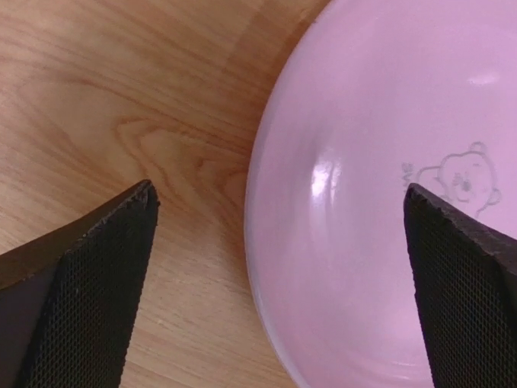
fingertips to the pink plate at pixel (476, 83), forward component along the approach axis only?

For the fingertips to be even with the pink plate at pixel (476, 83), the arm must advance 6.4 cm.

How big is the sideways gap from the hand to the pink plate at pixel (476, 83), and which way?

For the fingers to line up with the pink plate at pixel (476, 83), the hand should shift 8.0 cm to the right.

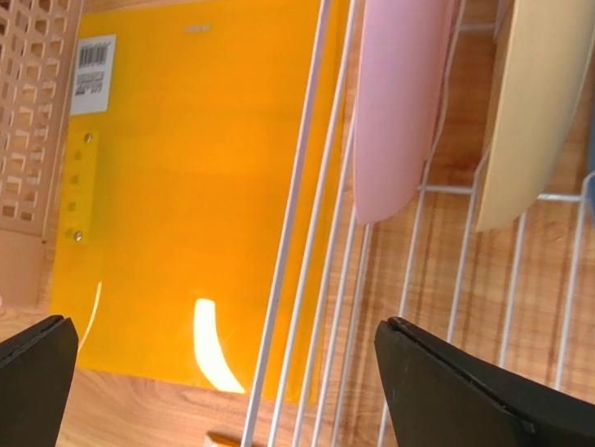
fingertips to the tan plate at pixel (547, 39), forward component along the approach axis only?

For the fingertips to be even with the tan plate at pixel (547, 39), the arm must advance 8.5 cm.

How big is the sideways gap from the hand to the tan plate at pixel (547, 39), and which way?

For the fingers to line up with the tan plate at pixel (547, 39), the hand should shift 10.7 cm to the right.

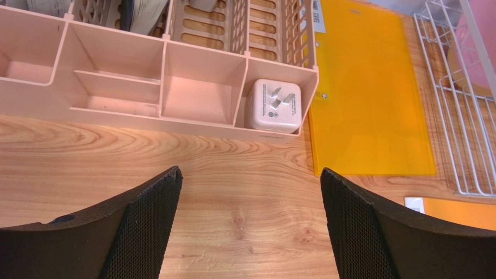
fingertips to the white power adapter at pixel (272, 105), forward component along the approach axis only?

For the fingertips to be even with the white power adapter at pixel (272, 105), the arm must advance 13.0 cm.

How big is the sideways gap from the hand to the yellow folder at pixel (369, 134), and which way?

For the fingers to line up with the yellow folder at pixel (369, 134), the hand should shift 17.9 cm to the right.

